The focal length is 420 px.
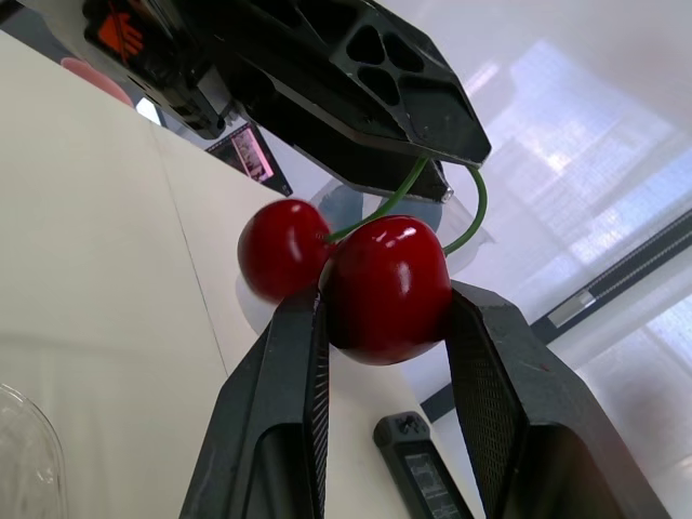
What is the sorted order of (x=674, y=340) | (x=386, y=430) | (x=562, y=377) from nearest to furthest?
(x=562, y=377)
(x=386, y=430)
(x=674, y=340)

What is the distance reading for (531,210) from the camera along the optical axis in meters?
0.785

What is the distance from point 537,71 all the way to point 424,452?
2.497 feet

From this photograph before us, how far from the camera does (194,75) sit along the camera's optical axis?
99 millimetres

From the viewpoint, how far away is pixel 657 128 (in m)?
0.717

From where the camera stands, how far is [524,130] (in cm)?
83.1

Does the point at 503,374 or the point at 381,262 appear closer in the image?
the point at 503,374

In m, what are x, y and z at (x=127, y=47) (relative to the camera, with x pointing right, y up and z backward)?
(-0.051, 0.049, -0.097)

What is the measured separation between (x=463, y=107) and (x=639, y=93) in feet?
2.837

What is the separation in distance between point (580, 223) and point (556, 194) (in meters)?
0.071

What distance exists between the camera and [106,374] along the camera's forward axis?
0.943 feet

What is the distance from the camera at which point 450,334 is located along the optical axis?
93 millimetres

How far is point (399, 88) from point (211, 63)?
0.149 ft

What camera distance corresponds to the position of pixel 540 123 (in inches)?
32.21

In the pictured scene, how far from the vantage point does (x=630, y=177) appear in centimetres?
71.8

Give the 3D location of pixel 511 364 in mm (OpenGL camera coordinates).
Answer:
(25, -16, -64)

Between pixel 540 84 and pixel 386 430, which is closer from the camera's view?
pixel 386 430

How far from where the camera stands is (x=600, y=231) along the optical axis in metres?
0.719

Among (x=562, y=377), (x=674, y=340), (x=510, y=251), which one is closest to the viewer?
(x=562, y=377)

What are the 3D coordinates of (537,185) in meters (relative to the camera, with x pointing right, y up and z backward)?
(0.360, 0.144, -0.792)

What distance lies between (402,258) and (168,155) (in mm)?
582

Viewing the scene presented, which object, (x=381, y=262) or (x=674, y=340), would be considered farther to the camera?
(x=674, y=340)
